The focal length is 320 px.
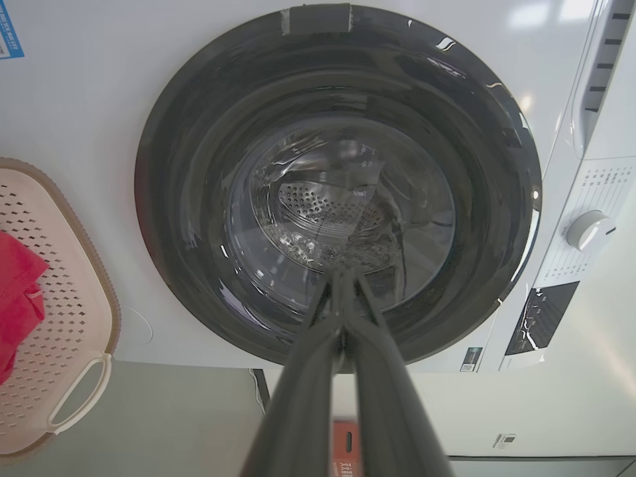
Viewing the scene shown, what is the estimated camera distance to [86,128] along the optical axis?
17.42 inches

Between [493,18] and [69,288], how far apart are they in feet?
2.150

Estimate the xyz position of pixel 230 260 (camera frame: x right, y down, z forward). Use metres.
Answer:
(-0.131, 0.033, 0.514)

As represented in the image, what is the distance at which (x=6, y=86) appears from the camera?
428mm

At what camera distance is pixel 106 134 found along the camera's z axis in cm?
44.4

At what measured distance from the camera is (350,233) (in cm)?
51.7

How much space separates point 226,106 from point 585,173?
1.570ft

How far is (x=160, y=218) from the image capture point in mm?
455

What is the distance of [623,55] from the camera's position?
34.8 cm

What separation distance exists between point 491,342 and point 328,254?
1.123 feet

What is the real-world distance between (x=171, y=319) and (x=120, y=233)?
187 mm

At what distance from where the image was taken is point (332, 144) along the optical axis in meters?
0.445

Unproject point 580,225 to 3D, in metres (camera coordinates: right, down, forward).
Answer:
(0.388, -0.020, 0.447)

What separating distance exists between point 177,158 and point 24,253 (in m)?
0.262

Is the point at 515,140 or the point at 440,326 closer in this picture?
the point at 515,140

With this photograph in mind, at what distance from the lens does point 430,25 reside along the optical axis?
35.1 cm

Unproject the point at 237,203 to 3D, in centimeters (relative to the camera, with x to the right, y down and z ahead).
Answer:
(-11.1, -4.9, 47.7)

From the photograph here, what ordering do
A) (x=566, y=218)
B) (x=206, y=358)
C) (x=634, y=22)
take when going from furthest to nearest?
(x=206, y=358)
(x=566, y=218)
(x=634, y=22)

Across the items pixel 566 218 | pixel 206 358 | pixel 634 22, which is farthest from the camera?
pixel 206 358

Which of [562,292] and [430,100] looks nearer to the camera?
[430,100]

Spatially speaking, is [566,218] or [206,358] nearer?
[566,218]

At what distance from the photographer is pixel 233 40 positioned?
35.7cm

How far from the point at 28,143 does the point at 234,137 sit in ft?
0.940
